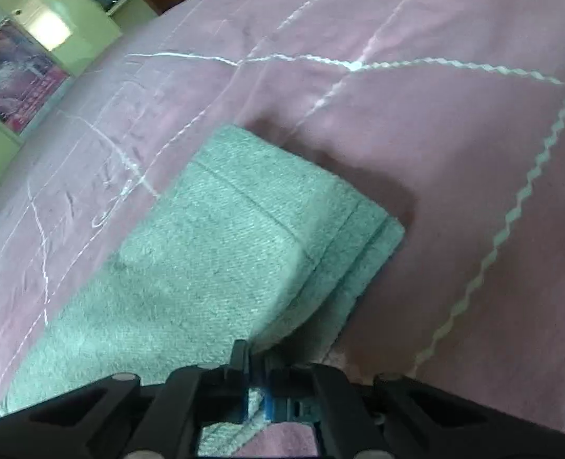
Prompt: Depth-wise, which is further back, the stacked cuffs at (354, 237) or the spot at pixel (171, 137)?
(A) the stacked cuffs at (354, 237)
(B) the spot at pixel (171, 137)
Response: B

Prompt: How far does the spot at pixel (112, 102) lie from the point of view of this shot?
(A) 20.0 in
(B) 11.0 in
Response: A

Prompt: What distance is the spot at pixel (273, 407) from the camera at?
(A) 6.9 in
(B) 12.7 in
(C) 3.8 in
Response: C

Prompt: What's the z-distance of the spot at pixel (242, 310) from the camera?
(A) 5.5 in
(B) 2.6 in
(C) 7.9 in
(D) 3.8 in
Response: A

